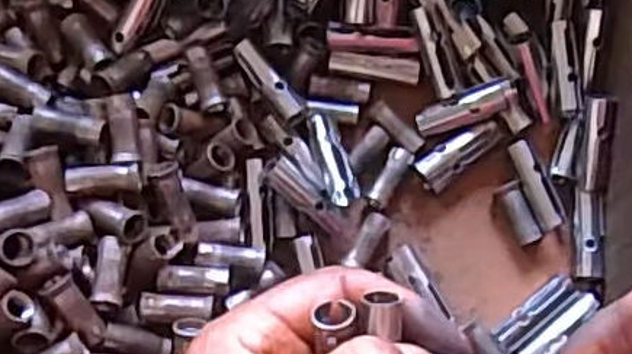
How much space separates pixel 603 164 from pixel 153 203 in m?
0.172

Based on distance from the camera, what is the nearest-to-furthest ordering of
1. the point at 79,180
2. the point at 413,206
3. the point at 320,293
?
1. the point at 320,293
2. the point at 79,180
3. the point at 413,206

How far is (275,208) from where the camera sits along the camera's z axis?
1.119 ft

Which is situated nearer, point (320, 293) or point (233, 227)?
point (320, 293)

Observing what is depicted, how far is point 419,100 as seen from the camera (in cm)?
34.9

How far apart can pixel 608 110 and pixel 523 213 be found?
0.169 feet

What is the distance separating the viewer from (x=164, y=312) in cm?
31.1

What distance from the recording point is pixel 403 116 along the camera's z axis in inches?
13.69

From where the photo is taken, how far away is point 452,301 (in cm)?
33.8

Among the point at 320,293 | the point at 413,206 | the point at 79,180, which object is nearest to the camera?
the point at 320,293

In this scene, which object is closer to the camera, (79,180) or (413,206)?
(79,180)

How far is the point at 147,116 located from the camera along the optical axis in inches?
13.03

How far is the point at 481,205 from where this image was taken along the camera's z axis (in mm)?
346

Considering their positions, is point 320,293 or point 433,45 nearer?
point 320,293

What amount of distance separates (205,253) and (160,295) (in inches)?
0.86

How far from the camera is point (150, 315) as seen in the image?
0.309m

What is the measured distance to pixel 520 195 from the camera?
34.0cm

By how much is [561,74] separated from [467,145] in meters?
0.047

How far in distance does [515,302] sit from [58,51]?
0.667 ft

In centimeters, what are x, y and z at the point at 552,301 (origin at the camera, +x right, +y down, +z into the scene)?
(9.1, 4.8, 32.8)

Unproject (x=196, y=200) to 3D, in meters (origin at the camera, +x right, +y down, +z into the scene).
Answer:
(-0.044, 0.009, 0.330)

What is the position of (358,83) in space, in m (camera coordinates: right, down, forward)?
(0.017, -0.038, 0.351)

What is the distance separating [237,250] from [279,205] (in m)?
0.027
